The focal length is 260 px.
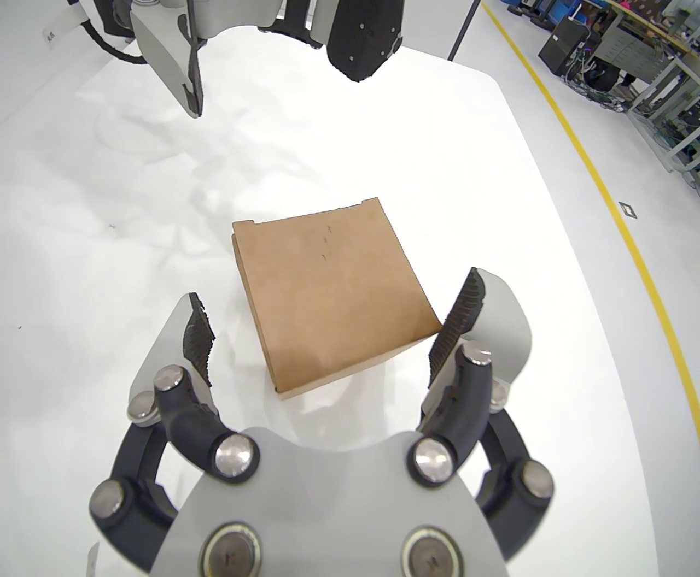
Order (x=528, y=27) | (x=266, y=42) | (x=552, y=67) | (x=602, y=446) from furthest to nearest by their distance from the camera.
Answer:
(x=528, y=27) > (x=552, y=67) > (x=266, y=42) > (x=602, y=446)

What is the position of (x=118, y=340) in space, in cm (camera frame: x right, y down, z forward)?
(-14.5, 4.1, 17.4)

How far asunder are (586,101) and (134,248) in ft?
12.44

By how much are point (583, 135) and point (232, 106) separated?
110.60 inches

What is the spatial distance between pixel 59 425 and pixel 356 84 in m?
0.47

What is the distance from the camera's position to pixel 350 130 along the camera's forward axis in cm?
31.9

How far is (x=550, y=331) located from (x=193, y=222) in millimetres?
339

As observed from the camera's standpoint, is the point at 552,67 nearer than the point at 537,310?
No

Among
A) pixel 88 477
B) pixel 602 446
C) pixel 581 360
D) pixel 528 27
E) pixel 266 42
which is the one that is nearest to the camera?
pixel 88 477

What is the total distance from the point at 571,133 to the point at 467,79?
2.28 meters

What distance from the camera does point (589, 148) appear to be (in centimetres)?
181.5

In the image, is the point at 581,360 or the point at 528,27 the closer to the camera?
the point at 581,360

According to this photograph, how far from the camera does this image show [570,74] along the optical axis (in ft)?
7.90

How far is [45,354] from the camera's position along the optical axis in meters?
0.16

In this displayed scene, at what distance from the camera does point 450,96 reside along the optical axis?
0.40 m

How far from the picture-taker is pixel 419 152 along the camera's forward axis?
12.71 inches

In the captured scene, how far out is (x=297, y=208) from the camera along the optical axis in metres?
0.25

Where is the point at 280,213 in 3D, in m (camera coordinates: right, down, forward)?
(-0.051, -0.061, 0.245)

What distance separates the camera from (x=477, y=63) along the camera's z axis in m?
2.09

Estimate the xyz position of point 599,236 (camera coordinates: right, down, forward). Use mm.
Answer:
(1517, -248, 1378)

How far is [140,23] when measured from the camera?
0.305 ft

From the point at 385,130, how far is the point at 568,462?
384 mm

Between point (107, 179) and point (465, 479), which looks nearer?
point (465, 479)
